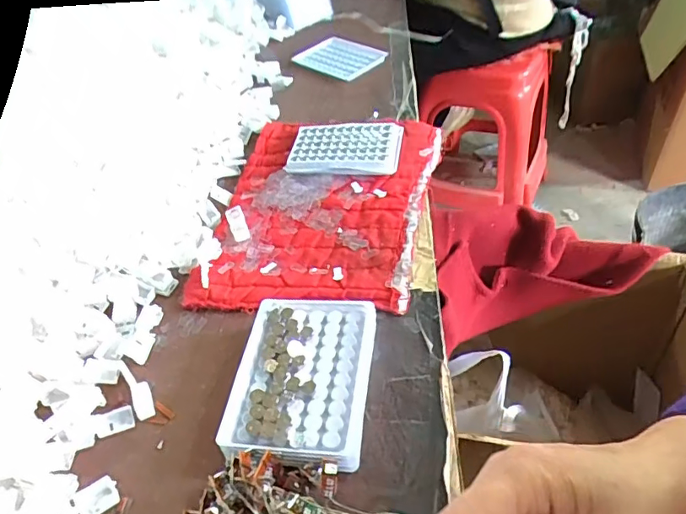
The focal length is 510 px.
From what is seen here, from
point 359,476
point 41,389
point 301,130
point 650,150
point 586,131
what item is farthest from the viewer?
point 586,131

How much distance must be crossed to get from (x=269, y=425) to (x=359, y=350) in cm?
8.9

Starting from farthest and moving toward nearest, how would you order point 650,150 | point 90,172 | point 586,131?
1. point 586,131
2. point 650,150
3. point 90,172

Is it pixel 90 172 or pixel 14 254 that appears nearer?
pixel 14 254

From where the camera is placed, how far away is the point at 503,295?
0.743 metres

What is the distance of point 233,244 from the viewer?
0.531 m

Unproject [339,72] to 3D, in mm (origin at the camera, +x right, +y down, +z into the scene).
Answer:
(-5, -300, 828)

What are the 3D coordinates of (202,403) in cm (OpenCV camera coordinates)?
(-11.3, 11.7, 41.1)

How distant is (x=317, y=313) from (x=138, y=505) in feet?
0.624

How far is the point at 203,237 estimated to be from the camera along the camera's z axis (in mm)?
538

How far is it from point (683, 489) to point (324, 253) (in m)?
0.354

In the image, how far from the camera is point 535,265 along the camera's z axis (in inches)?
29.28

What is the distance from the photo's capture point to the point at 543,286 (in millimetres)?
732

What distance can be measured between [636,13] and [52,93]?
6.466 feet

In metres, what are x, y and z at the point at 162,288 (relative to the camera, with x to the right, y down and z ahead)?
(-0.177, 0.031, 0.503)

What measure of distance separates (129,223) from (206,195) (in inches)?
3.54

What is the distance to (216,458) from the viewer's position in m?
0.372

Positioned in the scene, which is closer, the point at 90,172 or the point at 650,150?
the point at 90,172

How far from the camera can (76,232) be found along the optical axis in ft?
1.659

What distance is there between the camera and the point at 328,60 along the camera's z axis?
86.0 centimetres

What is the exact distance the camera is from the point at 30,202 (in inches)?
20.05

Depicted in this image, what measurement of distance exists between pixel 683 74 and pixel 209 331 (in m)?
1.364
